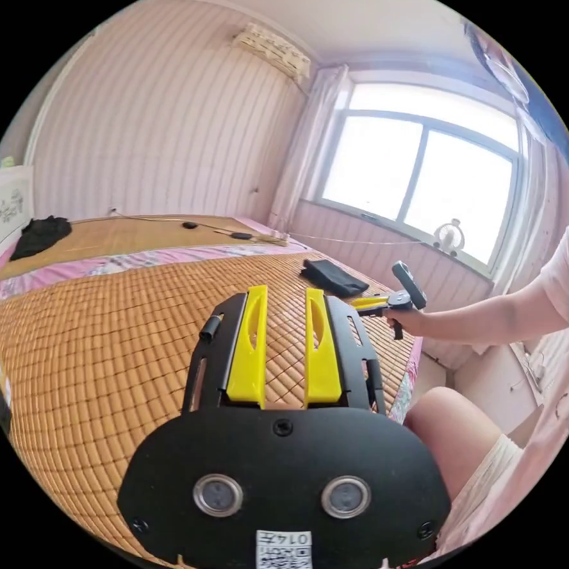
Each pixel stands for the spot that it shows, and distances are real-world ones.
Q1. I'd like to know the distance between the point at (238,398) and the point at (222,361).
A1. 0.7 inches

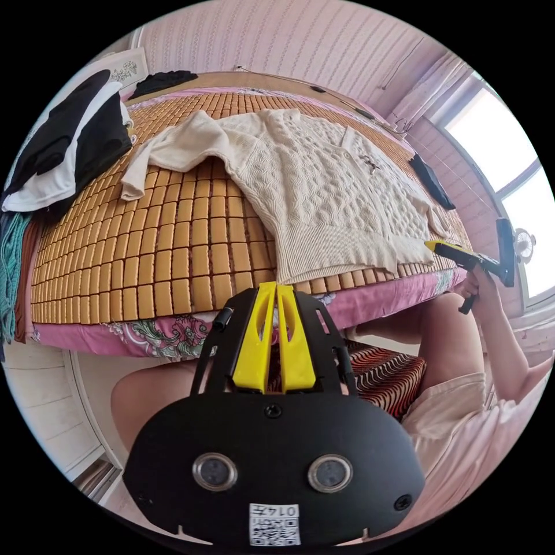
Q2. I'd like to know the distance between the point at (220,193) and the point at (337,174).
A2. 10.4 inches

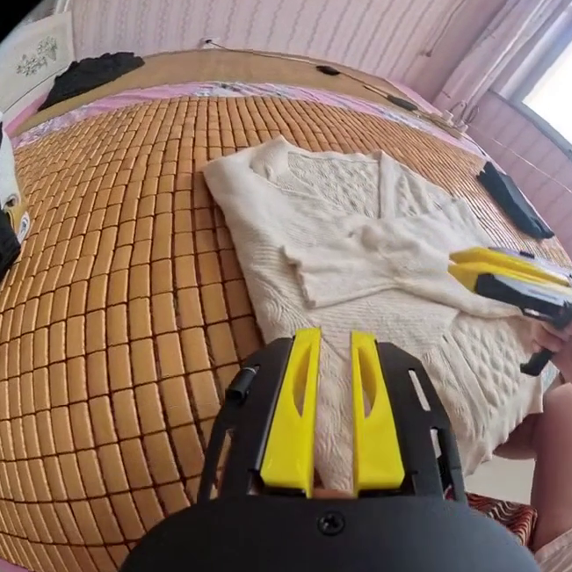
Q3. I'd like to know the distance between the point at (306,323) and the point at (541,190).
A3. 80.5 inches

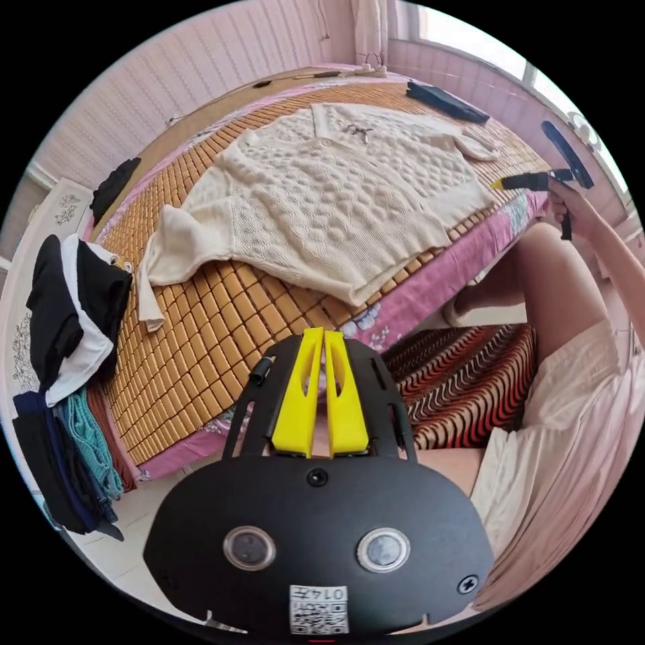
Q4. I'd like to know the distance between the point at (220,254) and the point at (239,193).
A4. 6.1 inches

